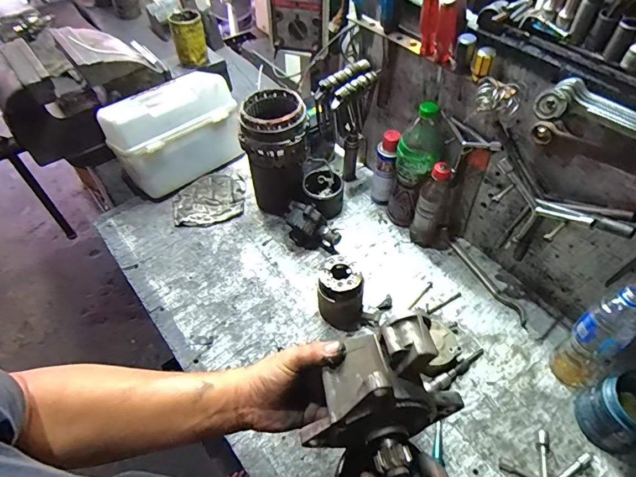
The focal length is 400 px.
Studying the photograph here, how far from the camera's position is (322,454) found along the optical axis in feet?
1.940

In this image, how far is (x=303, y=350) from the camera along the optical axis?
0.429 m

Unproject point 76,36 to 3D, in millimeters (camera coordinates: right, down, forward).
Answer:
(-520, -434, 866)

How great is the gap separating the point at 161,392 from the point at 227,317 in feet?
1.014

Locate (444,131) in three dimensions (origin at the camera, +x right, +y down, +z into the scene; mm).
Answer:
(229, -193, 728)

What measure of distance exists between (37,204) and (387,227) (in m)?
1.837

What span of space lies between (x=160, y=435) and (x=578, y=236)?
639 mm

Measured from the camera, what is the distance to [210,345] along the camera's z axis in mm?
699

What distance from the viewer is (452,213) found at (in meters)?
0.819

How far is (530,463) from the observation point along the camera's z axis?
0.580 m

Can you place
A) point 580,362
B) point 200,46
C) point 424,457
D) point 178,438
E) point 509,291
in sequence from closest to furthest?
point 424,457 → point 178,438 → point 580,362 → point 509,291 → point 200,46

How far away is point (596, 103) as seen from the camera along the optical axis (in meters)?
0.484

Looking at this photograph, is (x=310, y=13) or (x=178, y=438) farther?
(x=310, y=13)

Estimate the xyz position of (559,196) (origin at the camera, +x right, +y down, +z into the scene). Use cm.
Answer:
(36.5, -6.4, 60.8)

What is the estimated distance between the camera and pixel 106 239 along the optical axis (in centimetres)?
84.6

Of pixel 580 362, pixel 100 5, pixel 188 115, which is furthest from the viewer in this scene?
pixel 100 5

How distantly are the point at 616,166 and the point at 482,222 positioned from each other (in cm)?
28.0

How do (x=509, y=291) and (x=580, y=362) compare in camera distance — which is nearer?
(x=580, y=362)

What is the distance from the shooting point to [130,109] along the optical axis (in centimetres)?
82.8

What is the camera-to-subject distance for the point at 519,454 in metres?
0.589

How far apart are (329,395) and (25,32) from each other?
1.601 metres

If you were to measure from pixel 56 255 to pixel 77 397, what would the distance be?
171.0 cm
